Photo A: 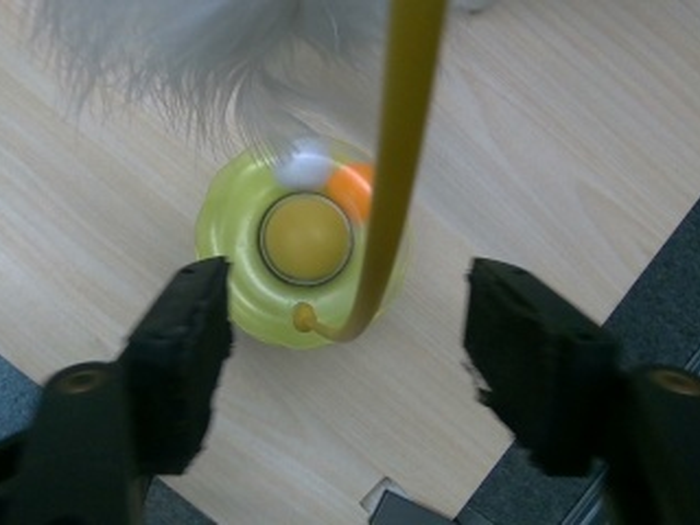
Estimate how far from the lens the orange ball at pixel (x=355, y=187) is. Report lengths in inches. 7.2 inches.
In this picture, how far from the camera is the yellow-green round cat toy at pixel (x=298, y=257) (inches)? 7.0 inches.
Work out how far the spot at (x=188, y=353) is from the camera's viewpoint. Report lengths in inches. 2.7 inches.
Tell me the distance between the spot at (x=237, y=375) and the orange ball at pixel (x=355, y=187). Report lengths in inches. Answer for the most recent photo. 4.4 inches.
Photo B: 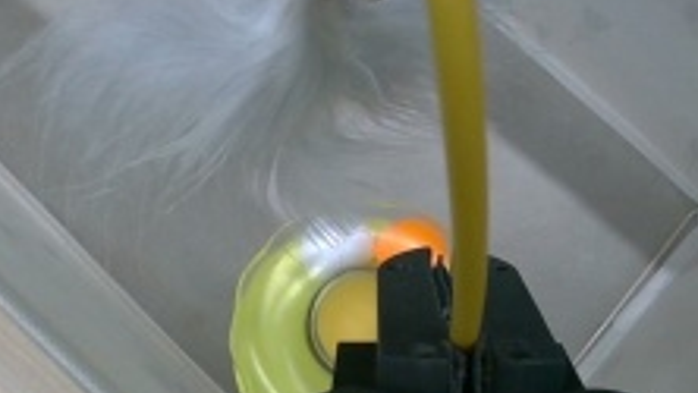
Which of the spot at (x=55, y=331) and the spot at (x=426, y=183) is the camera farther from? The spot at (x=426, y=183).
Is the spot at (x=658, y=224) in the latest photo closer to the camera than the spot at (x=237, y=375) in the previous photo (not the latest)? No.
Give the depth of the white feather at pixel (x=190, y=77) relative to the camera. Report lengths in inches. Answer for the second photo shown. 16.2 inches.
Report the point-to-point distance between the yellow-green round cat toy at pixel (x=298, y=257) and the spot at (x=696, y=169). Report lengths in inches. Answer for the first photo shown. 9.1 inches.
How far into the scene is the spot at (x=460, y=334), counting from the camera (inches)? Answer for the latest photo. 3.4 inches.
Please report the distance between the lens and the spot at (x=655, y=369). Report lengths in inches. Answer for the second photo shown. 11.7 inches.
